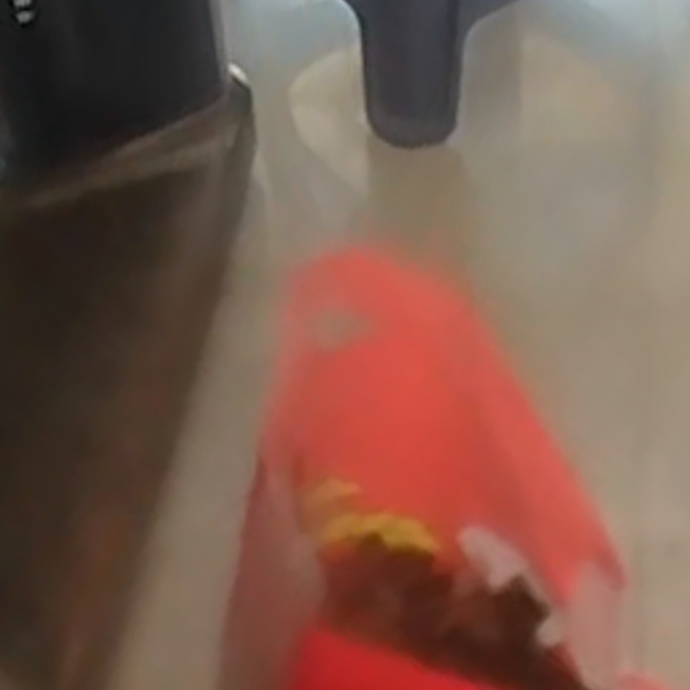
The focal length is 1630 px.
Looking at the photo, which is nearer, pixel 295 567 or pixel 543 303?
pixel 295 567

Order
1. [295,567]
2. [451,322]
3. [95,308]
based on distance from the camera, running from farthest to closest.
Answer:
[95,308]
[451,322]
[295,567]

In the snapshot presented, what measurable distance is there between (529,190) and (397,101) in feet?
0.41

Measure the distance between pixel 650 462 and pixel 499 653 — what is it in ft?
1.41

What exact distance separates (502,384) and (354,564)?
12.4 centimetres

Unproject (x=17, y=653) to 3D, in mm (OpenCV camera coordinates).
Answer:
(-174, 164, 897)

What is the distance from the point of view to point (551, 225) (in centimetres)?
123.3

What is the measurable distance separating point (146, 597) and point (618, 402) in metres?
0.33

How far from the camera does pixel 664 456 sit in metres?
1.03

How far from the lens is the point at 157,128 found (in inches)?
43.79

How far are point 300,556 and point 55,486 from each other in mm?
476

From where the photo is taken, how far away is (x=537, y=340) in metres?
1.09

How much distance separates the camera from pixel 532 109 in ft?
4.20

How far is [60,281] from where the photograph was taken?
105.4 centimetres

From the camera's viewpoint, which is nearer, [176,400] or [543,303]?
[176,400]

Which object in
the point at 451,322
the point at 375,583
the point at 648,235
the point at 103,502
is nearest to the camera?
the point at 451,322

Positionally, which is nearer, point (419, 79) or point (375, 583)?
point (375, 583)

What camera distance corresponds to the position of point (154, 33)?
3.587ft

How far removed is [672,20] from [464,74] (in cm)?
21.0

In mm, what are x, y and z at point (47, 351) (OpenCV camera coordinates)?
(-185, 3, 1026)

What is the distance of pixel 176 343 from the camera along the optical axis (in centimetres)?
103.6

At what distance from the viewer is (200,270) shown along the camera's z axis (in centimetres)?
107.6

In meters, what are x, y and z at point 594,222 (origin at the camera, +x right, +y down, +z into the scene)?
(0.191, -0.094, 1.238)
